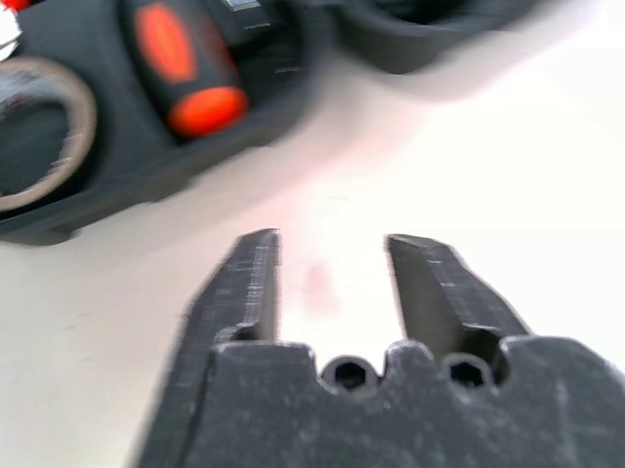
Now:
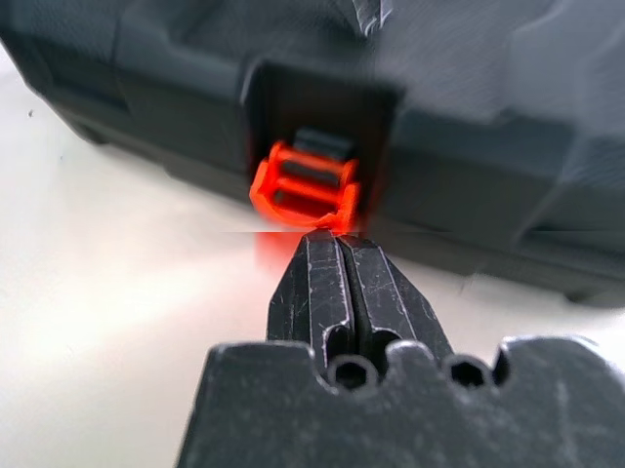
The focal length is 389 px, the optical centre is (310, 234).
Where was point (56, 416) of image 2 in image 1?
out of view
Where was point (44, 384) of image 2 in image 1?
out of view
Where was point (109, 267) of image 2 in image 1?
out of view
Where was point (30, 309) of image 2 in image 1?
out of view
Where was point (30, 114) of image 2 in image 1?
out of view
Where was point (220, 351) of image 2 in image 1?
on the gripper
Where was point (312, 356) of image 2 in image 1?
on the gripper
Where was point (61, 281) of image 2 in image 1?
out of view
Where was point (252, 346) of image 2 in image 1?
on the gripper
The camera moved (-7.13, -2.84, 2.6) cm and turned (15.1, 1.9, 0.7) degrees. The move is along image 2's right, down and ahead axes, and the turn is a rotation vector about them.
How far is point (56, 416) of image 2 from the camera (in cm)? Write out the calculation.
Match in image 1: out of view, so can't triangulate
Depth ≈ 11.4 cm
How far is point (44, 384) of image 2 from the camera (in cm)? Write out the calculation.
Match in image 1: out of view, so can't triangulate
Depth ≈ 11.9 cm
